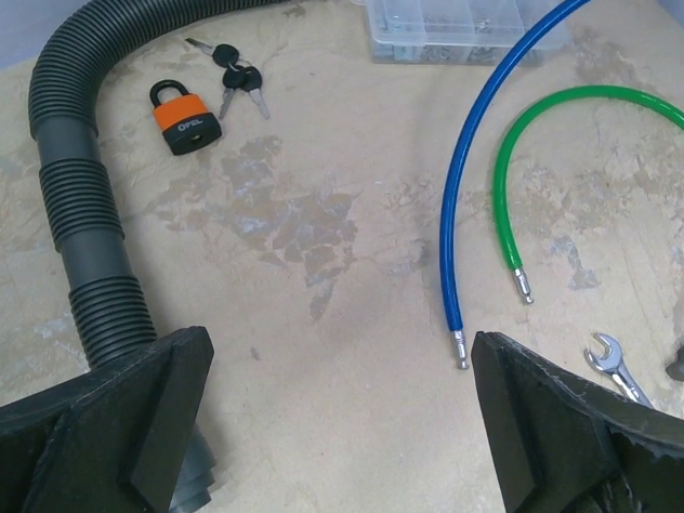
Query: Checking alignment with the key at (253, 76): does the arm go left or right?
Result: Hmm, left.
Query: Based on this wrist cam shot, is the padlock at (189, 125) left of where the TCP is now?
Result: yes
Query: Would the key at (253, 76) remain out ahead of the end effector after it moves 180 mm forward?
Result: yes
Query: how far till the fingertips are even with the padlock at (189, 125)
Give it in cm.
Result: Roughly 26.4 cm.
